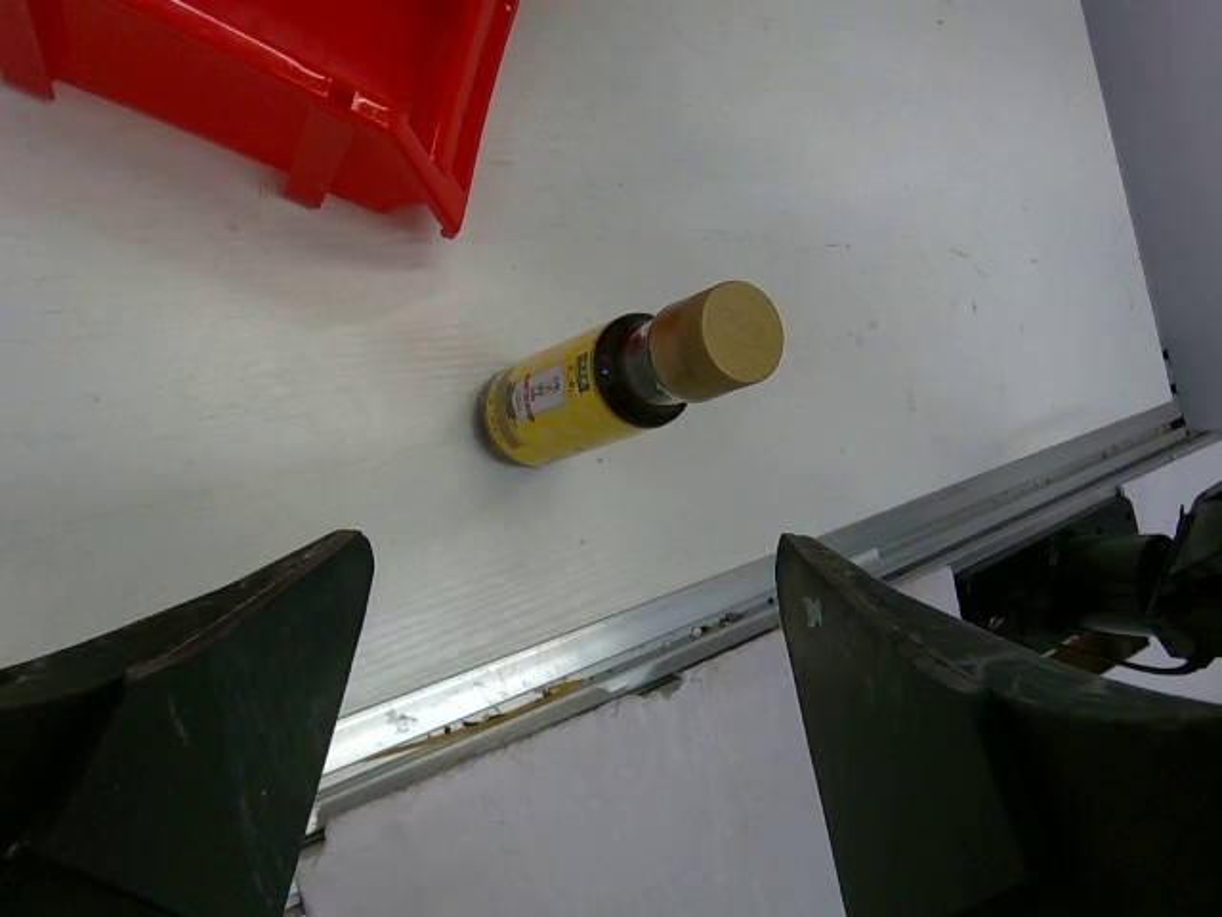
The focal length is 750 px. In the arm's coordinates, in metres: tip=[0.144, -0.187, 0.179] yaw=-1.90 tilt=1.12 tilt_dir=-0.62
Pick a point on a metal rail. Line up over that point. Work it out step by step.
Metal rail: pixel (631, 640)
Spot straight below the gripper: (365, 564)
Offset right in the image ~ 0.122 m
Offset up in the image ~ -0.033 m
Image right, in the arm's axes = (cos(yaw), sin(yaw)) = (cos(-1.90), sin(-1.90)) = (-0.323, -0.946)
Image up, in the arm's axes = (-sin(yaw), cos(yaw)) = (0.946, -0.323)
Move = offset right * image right + offset up * image up = 0.122 * (-0.323, -0.946) + (-0.033) * (0.946, -0.323) = (-0.071, -0.105) m
New position = tip + move = (0.144, -0.187) + (-0.071, -0.105) = (0.073, -0.292) m
Length of the move = sqrt((-0.071)**2 + (-0.105)**2) = 0.127 m
Lined up already (within 0.02 m)? 0.127 >= 0.02, so no
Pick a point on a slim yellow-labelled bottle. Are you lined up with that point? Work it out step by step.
Slim yellow-labelled bottle: pixel (592, 383)
Spot straight below the gripper: (365, 564)
Offset right in the image ~ 0.042 m
Offset up in the image ~ 0.054 m
Image right, in the arm's axes = (cos(yaw), sin(yaw)) = (cos(-1.90), sin(-1.90)) = (-0.323, -0.946)
Image up, in the arm's axes = (-sin(yaw), cos(yaw)) = (0.946, -0.323)
Move = offset right * image right + offset up * image up = 0.042 * (-0.323, -0.946) + 0.054 * (0.946, -0.323) = (0.038, -0.057) m
New position = tip + move = (0.144, -0.187) + (0.038, -0.057) = (0.182, -0.244) m
Length of the move = sqrt(0.038**2 + (-0.057)**2) = 0.069 m
Lined up (within 0.02 m)? 0.069 >= 0.02, so no
